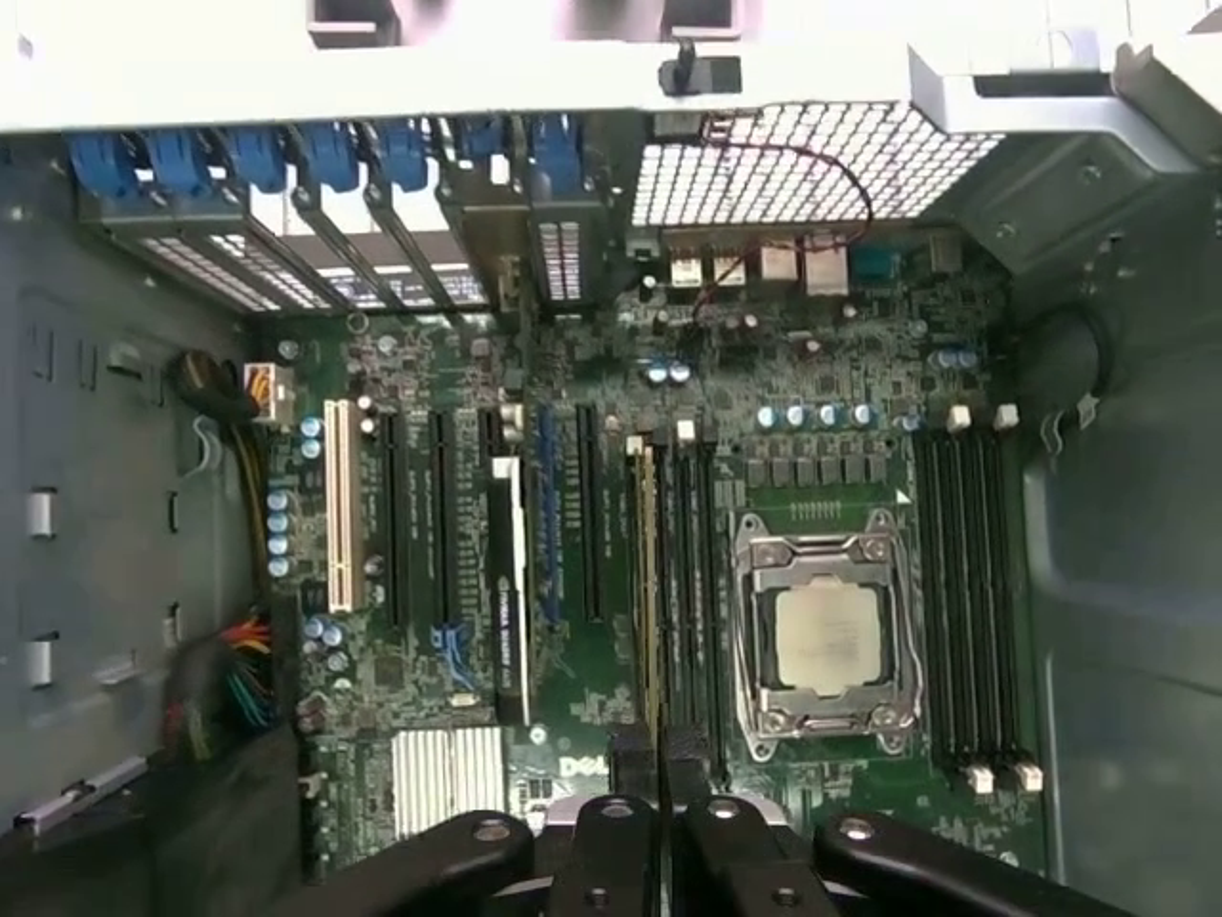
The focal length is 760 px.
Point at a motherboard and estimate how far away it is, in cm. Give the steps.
Pixel: (697, 526)
Endpoints: (293, 607), (1021, 556)
Apparent size = sqrt((1021 - 293)^2 + (607 - 556)^2) = 730 px
Physical size: about 30.9 cm
Depth = focal length * physical size / apparent size = 760 * 30.9 / 730 = 32.2 cm
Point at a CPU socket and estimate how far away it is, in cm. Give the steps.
Pixel: (821, 629)
Endpoints: (820, 535), (832, 735)
Apparent size = sqrt((832 - 820)^2 + (735 - 535)^2) = 200 px
Physical size: about 8.3 cm
Depth = focal length * physical size / apparent size = 760 * 8.3 / 200 = 31.5 cm
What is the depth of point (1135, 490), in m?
0.265
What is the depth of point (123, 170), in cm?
20.2
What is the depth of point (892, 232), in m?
0.301
